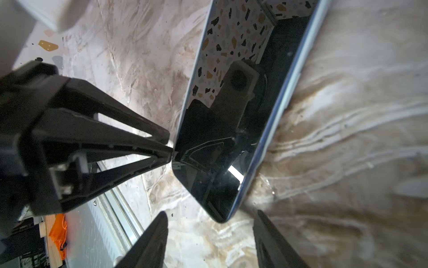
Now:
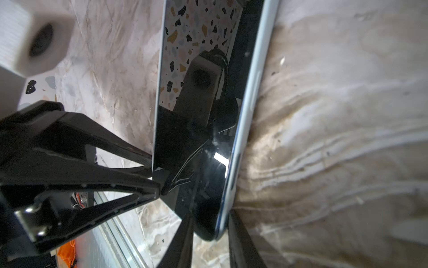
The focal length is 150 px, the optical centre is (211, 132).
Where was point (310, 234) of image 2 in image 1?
[323, 197]
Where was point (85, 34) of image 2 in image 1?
[106, 15]
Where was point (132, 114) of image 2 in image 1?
[151, 93]
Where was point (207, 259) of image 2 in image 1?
[218, 229]
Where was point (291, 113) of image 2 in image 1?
[315, 92]
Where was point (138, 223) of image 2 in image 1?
[146, 200]
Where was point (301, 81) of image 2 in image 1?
[327, 64]
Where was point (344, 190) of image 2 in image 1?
[357, 157]
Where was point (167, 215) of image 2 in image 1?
[179, 190]
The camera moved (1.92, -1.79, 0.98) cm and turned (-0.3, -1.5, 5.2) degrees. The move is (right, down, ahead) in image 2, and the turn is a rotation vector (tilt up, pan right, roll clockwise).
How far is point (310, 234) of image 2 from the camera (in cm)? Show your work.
Match in image 1: (323, 197)
Lens distortion: small, but non-square pixels can throw off triangulation
Estimated depth: about 7.0 cm
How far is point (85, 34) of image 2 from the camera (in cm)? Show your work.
Match in image 1: (106, 15)
Lens distortion: small, but non-square pixels can throw off triangulation
Estimated depth: about 23.5 cm
